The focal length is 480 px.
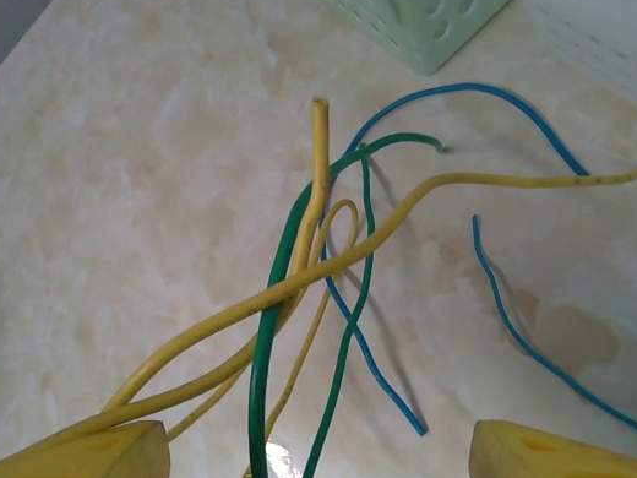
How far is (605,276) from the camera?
174 mm

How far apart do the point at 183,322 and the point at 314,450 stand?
10.4 cm

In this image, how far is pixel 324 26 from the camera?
11.16 inches

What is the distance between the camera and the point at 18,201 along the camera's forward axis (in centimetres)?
36.8

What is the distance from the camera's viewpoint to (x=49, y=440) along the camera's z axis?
0.258 feet

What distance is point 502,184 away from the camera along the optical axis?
0.20m

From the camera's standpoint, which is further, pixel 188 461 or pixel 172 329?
pixel 172 329

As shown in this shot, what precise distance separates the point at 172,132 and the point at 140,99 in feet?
0.17

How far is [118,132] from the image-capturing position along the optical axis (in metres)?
0.34

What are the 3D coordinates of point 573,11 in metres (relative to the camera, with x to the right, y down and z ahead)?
(0.054, -0.048, 0.104)

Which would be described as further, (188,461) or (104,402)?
(104,402)

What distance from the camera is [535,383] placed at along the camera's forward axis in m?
0.17

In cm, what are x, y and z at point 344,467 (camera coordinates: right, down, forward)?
(1.1, 9.3, 19.1)

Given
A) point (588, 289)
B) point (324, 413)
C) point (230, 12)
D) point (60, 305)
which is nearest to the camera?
point (588, 289)

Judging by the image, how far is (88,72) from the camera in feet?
1.27

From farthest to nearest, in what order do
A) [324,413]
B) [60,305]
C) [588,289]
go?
[60,305]
[324,413]
[588,289]

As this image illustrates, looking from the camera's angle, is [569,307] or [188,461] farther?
[188,461]

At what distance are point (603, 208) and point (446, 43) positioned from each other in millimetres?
101

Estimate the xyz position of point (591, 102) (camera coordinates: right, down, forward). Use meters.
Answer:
(0.111, -0.056, 0.198)

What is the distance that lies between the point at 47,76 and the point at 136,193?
0.19 m

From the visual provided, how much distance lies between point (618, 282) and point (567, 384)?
0.134 feet

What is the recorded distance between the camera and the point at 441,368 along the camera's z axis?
0.19m

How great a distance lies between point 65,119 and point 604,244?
375mm
